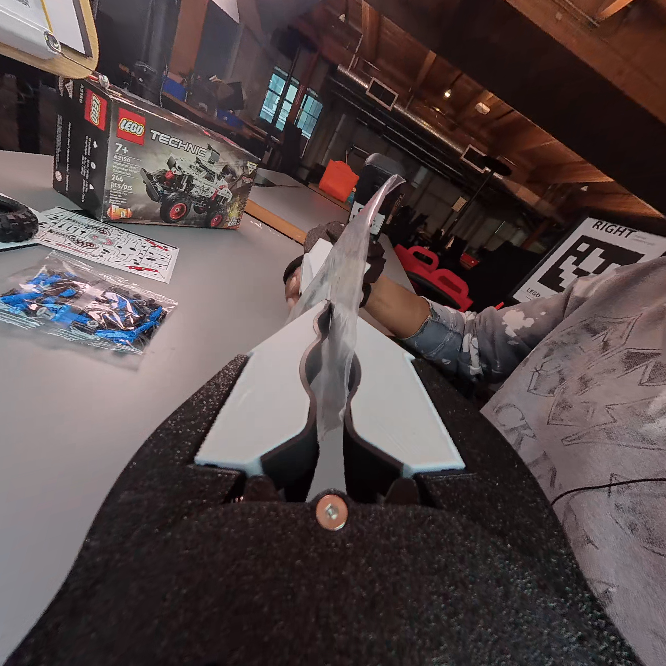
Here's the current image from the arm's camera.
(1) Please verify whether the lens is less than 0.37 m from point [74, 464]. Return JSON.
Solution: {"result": true}
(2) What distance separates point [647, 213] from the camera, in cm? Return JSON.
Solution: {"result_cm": 432.0}
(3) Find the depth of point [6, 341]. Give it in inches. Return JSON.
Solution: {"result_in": 7.5}
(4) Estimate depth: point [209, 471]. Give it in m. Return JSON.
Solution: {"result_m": 0.062}
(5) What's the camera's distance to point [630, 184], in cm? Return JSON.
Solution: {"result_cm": 333.2}
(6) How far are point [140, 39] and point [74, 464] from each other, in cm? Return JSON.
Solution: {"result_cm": 375.8}
